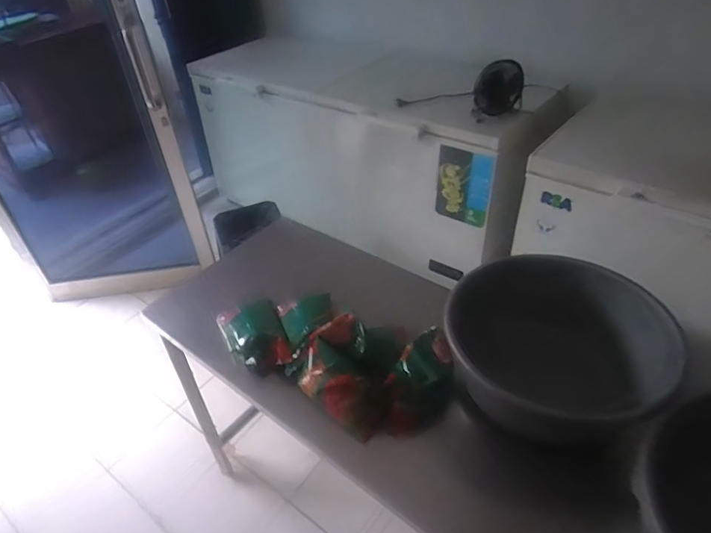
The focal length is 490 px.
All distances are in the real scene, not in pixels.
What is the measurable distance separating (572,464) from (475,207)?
1247mm

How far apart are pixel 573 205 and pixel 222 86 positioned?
5.915 feet

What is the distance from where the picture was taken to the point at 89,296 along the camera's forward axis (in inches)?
98.21

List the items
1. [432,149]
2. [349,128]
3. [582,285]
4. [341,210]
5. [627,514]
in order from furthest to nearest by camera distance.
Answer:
[341,210]
[349,128]
[432,149]
[582,285]
[627,514]

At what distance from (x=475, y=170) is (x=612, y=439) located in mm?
1260

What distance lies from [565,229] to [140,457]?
5.591 feet

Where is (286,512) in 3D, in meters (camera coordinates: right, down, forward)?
(-0.228, 0.806, 1.595)

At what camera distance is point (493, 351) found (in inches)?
39.66

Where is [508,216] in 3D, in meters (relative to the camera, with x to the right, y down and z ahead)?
(0.566, -0.188, 1.841)

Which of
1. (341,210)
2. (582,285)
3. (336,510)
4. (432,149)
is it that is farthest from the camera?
(341,210)

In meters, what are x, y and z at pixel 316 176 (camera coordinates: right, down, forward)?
(-0.217, -0.491, 2.658)

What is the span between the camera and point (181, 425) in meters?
1.869

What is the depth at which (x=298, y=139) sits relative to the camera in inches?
100.35

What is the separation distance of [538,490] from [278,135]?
215.5cm

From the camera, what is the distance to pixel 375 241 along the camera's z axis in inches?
100.61

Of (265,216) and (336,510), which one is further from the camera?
(265,216)

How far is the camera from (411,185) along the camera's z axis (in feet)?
6.871

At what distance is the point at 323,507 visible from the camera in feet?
5.096

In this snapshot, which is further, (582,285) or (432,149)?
(432,149)

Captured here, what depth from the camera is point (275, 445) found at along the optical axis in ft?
5.492

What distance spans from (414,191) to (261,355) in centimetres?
127.6

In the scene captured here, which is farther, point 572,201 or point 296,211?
point 296,211

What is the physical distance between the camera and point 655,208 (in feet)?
4.431
